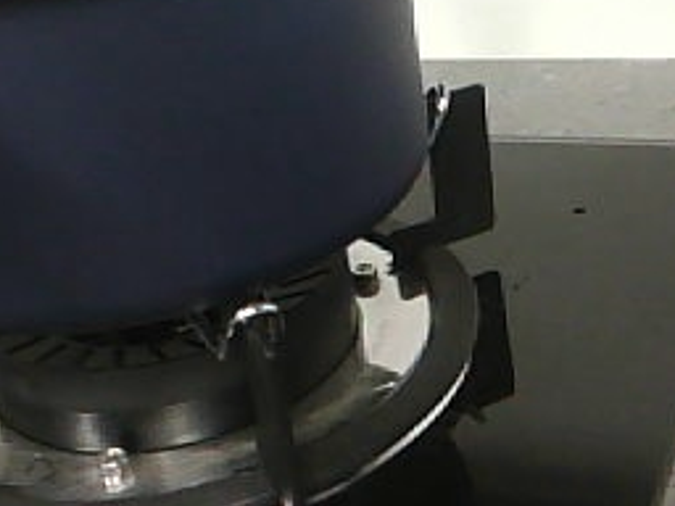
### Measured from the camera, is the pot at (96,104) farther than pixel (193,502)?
no

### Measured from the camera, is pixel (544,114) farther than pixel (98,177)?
yes

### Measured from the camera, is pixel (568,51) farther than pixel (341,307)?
yes

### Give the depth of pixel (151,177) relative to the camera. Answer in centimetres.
27.3 cm

